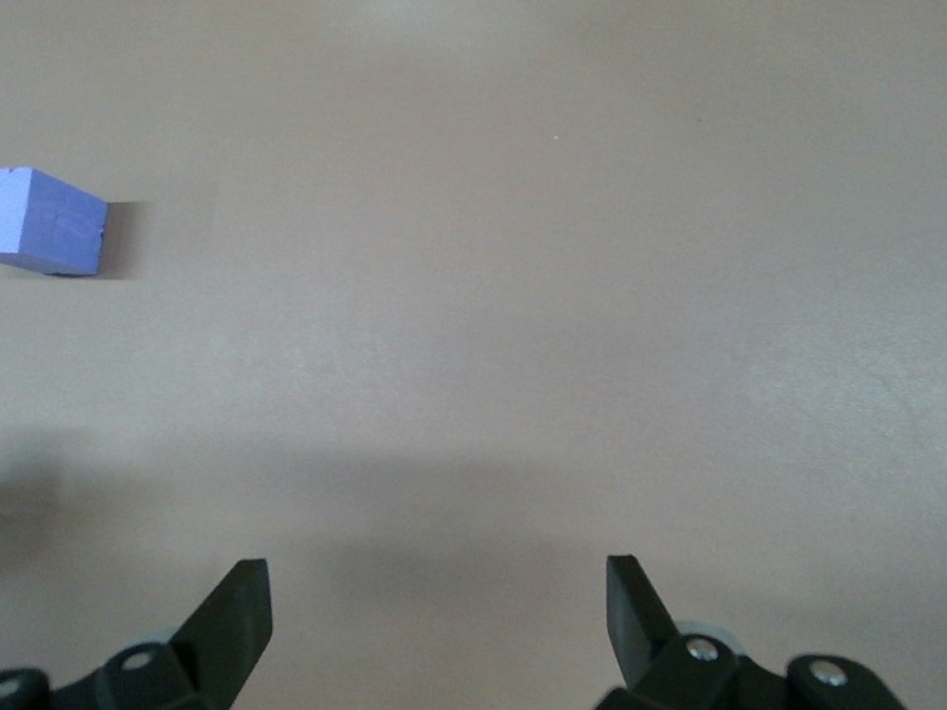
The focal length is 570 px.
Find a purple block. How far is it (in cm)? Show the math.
Location: (52, 222)
Edge pixels: (54, 178), (54, 274)
Size in pixels = 274 - 178 = 96 px
True size ≈ 7.0 cm
Depth = focal length * true size / size in pixels = 570 * 7.0 / 96 = 41.6 cm
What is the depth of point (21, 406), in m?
0.436
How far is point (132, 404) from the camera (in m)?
0.408
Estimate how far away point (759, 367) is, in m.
0.300
